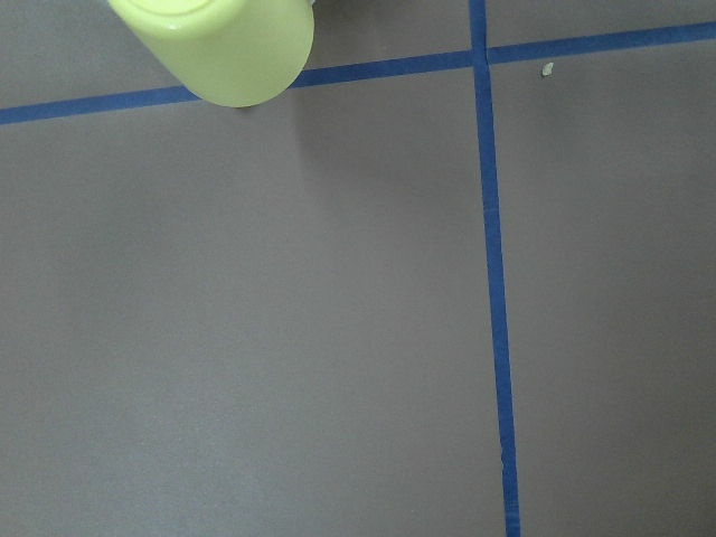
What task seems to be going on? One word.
Unclear
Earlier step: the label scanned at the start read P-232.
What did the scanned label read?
P-232
For the green cup at <218, 44> and point <582, 307>, which is farther from the camera?
point <582, 307>
How much distance separates the camera from point <300, 238>?
around 33.7cm
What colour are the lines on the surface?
The lines are blue.
What distance separates the green cup at <218, 44> from point <636, 272>?
around 27.7cm
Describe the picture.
A grey surface is crossed by straight lines, with a smooth rounded object partly in view at the top left and a tiny pale speck near the top right.
Could you work out the distance between point <140, 101> and point <300, 238>?
around 13.4cm
